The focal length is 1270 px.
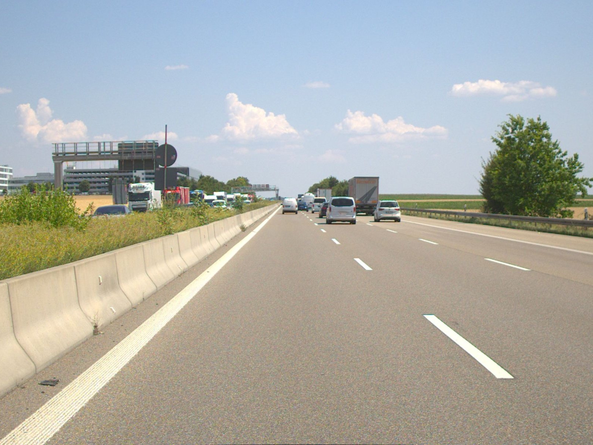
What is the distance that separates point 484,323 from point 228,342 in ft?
12.8

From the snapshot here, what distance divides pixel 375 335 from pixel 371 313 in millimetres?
3029

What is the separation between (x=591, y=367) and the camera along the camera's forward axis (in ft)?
39.5

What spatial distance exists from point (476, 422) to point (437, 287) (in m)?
14.2

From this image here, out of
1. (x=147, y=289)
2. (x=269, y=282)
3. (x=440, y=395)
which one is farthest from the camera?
(x=269, y=282)

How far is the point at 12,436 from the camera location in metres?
8.38

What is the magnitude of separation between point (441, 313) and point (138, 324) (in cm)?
443

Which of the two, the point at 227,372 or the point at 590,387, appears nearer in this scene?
the point at 590,387

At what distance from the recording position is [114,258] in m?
17.1

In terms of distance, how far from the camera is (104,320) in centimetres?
1486

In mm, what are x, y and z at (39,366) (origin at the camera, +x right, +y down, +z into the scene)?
(-2224, 1240, 11010)

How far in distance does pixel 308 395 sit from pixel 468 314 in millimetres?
7738

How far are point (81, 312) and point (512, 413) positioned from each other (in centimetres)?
612

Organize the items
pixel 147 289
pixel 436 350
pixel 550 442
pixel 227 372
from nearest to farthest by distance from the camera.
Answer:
pixel 550 442
pixel 227 372
pixel 436 350
pixel 147 289

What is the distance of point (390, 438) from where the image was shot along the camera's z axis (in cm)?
833

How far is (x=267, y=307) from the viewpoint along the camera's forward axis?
1859 centimetres

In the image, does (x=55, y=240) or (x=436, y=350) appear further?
(x=55, y=240)

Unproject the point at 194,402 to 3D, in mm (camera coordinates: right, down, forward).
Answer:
(-781, 1368, 9699)

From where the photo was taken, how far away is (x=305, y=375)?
11.4m

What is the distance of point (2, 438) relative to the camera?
326 inches

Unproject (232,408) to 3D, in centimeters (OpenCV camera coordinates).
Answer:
(-48, 140, 963)

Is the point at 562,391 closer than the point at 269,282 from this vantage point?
Yes

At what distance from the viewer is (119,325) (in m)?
15.7
